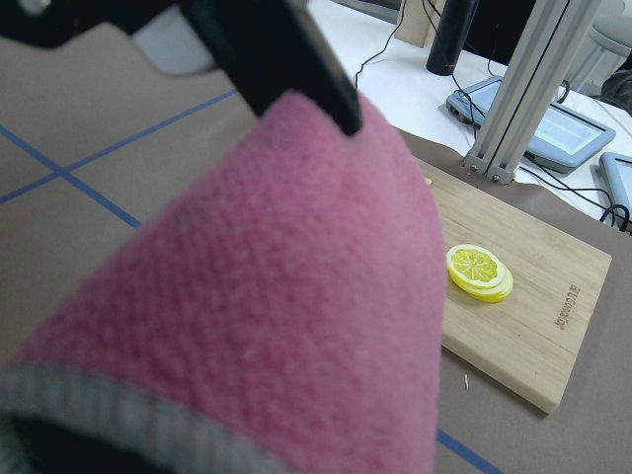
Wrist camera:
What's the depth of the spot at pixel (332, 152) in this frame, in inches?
Approximately 3.8 inches
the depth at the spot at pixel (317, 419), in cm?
Approximately 7.1 centimetres
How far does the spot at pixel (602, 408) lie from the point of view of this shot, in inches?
Approximately 15.9 inches
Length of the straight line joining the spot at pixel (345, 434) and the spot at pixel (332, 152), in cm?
Approximately 5.6 centimetres
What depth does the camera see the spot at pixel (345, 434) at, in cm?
Approximately 7.2 centimetres
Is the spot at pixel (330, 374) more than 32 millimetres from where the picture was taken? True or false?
True
